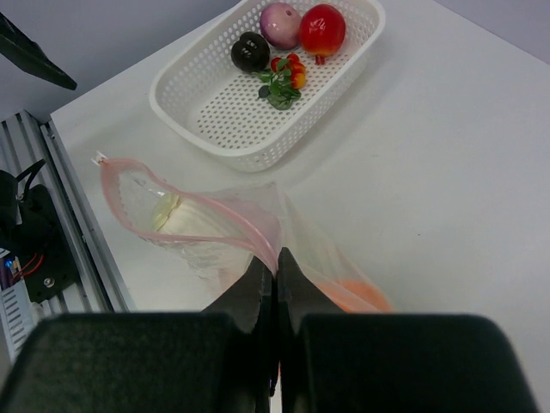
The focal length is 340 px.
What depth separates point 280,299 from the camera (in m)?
0.088

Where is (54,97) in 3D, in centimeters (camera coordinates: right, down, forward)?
(-45.1, -22.6, 67.0)

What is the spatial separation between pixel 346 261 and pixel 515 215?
220 mm

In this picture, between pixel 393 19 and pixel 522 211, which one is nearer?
pixel 522 211

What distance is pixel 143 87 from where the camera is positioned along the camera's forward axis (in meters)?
0.631

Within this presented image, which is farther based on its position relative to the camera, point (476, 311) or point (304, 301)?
point (476, 311)

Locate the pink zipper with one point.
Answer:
(241,225)

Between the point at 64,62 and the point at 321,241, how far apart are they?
59.9 cm

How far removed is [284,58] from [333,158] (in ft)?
0.749

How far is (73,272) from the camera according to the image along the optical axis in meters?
0.472

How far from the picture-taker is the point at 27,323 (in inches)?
17.98

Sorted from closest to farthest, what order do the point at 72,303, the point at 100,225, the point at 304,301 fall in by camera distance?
the point at 304,301 → the point at 72,303 → the point at 100,225

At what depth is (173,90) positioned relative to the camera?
53.3 cm

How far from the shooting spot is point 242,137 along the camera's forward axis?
537mm

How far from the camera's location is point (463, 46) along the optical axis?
1.808 ft

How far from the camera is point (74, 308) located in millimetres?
458

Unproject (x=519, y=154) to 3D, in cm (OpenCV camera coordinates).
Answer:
(32.9, -7.6, 45.4)

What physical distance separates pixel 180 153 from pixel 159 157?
3.7 cm
